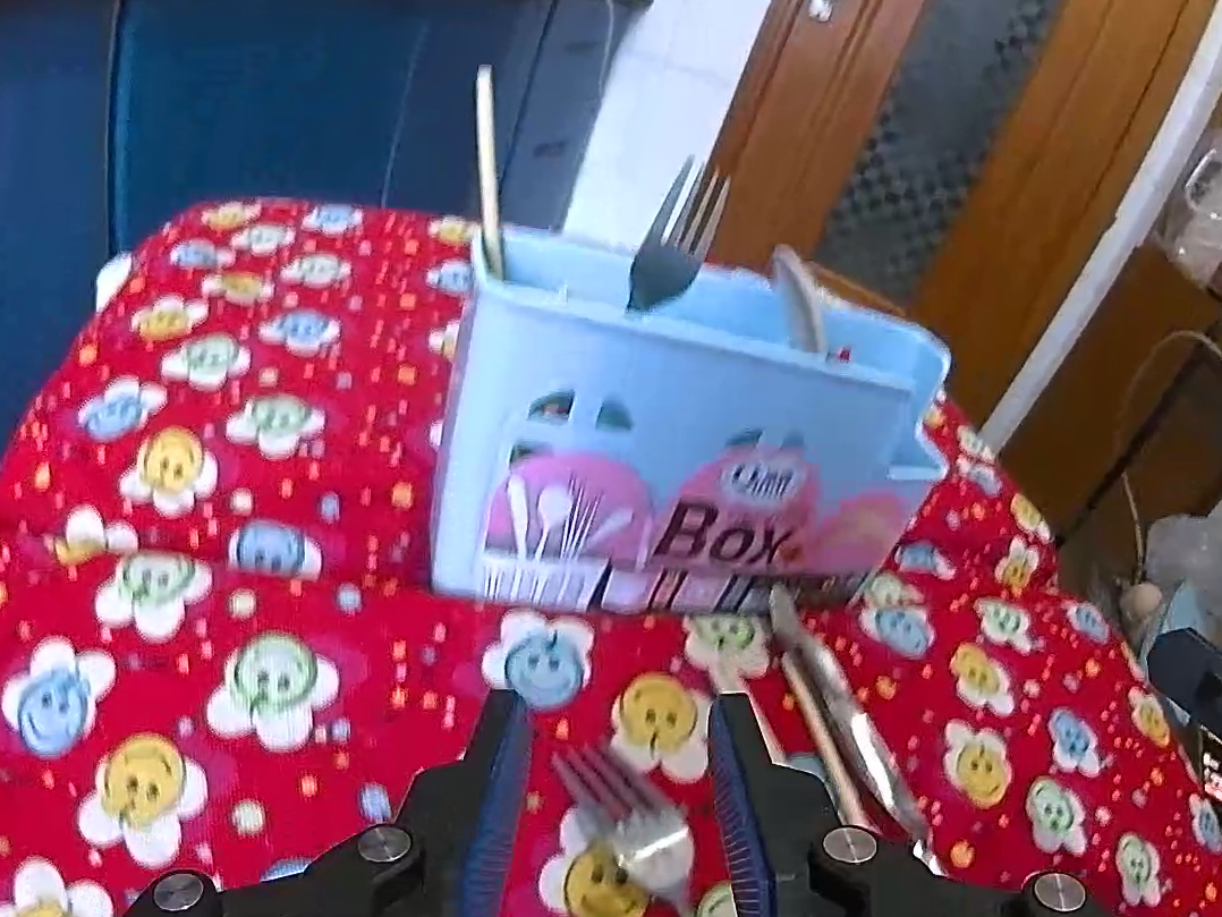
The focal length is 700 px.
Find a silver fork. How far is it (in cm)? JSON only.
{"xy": [630, 826], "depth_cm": 18.0}
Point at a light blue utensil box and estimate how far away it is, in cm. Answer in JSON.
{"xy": [687, 447], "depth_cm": 21.1}
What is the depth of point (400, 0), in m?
0.651
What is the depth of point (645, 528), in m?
0.229
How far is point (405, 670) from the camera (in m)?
0.207
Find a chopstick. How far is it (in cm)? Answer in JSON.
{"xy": [489, 175], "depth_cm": 19.7}
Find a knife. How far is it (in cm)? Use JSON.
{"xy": [851, 730], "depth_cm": 23.4}
